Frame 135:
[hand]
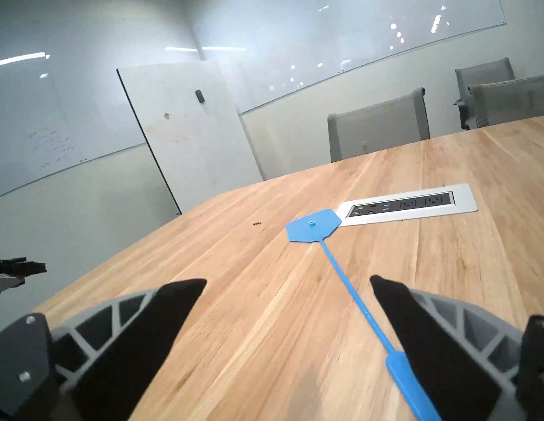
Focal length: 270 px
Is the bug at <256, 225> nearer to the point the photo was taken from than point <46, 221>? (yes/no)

Yes.

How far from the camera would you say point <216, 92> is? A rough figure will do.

2.8 meters.

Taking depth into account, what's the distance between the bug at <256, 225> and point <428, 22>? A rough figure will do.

2.5 meters.

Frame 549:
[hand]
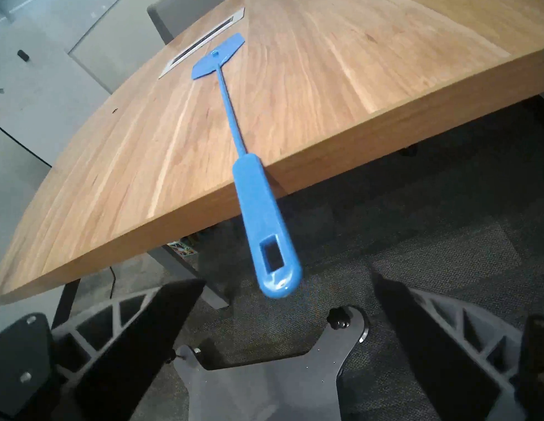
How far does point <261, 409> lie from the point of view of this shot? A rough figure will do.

0.7 meters.

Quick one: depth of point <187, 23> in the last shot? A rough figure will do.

1.2 meters.

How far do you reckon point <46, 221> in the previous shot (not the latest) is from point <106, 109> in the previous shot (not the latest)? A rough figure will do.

1.0 meters.

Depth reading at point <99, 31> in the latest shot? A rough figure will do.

2.4 meters.

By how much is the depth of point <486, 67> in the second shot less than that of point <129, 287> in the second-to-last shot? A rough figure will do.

0.4 meters.

